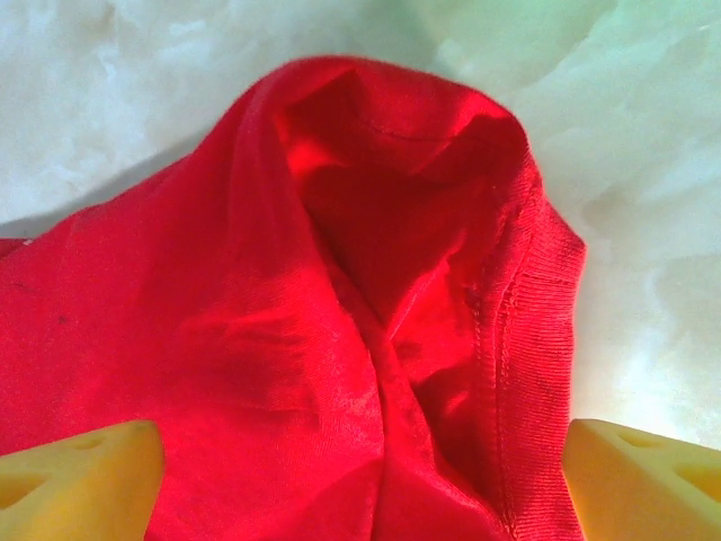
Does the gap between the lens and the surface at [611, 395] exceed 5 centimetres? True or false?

True

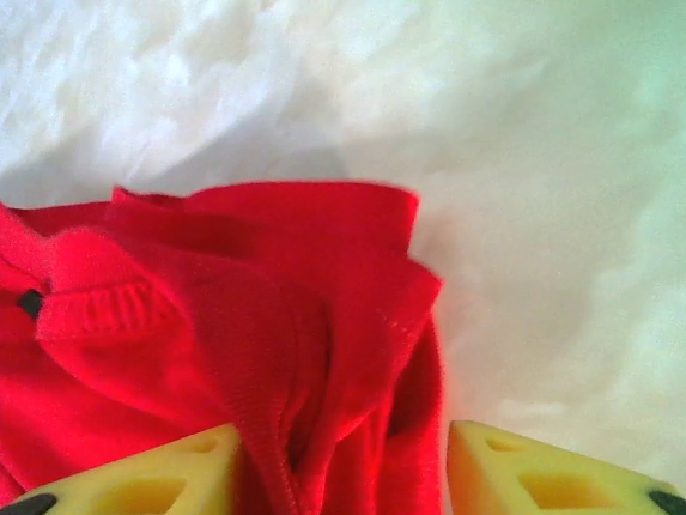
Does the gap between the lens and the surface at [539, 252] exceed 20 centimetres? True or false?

False

